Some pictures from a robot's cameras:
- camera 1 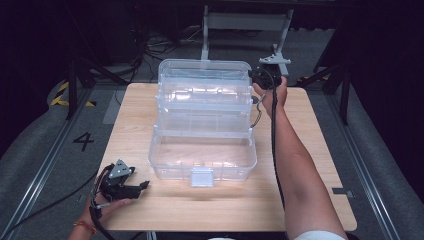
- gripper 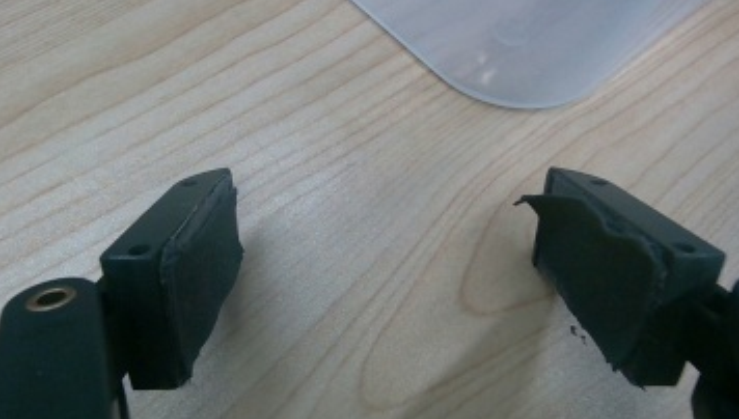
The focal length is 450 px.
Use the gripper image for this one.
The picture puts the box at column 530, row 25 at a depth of 0.14 metres.
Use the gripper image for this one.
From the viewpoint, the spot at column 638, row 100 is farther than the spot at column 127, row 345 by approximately 0.06 metres.
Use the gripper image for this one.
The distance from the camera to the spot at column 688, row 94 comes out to 0.13 metres.
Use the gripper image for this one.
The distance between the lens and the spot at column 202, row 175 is 0.09 metres.
